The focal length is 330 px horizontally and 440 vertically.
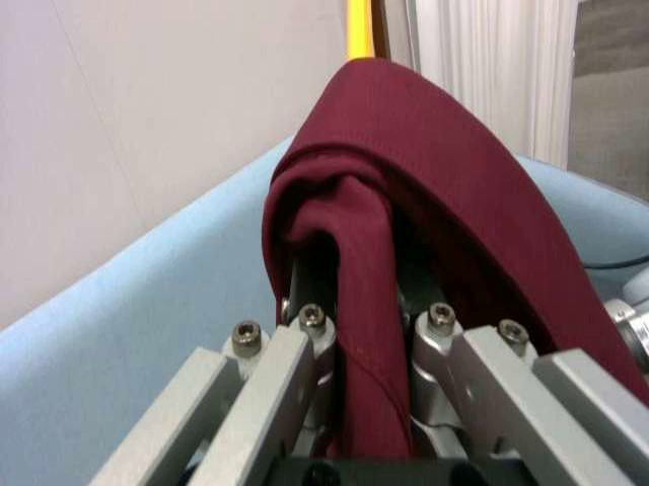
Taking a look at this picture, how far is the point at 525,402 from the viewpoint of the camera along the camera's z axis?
0.216ft

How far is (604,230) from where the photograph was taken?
64.8cm

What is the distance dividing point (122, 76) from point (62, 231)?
237mm

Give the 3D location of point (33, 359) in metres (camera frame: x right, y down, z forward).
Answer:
(-0.415, 0.126, 0.474)

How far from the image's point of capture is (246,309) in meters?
0.65

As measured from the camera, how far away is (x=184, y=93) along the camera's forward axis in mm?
696

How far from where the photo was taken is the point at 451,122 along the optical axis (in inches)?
4.72

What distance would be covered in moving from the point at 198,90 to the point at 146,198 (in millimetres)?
208

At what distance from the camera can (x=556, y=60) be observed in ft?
3.13

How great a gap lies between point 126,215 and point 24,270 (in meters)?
0.17

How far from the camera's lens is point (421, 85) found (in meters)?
0.12

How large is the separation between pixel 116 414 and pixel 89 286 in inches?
6.21

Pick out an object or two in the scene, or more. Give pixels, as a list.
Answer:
- clothes [456,213]

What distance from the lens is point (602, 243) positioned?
0.65 metres

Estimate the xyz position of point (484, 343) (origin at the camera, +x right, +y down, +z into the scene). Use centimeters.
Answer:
(4.0, 1.8, 8.0)

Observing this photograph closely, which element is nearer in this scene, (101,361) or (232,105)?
(101,361)

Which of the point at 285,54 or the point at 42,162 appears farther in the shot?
the point at 285,54
